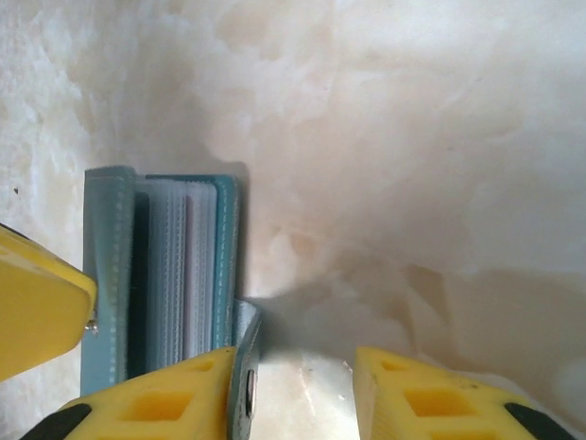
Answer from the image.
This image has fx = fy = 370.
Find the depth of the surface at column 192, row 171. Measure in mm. 140 millimetres.
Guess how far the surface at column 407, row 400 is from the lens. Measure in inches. 2.6 inches.
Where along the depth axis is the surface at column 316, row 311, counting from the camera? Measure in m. 0.106 metres.
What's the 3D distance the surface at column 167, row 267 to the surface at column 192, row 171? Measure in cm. 4.1 centimetres.
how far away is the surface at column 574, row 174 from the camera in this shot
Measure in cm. 6.9 centimetres.
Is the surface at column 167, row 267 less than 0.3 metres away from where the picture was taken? Yes.
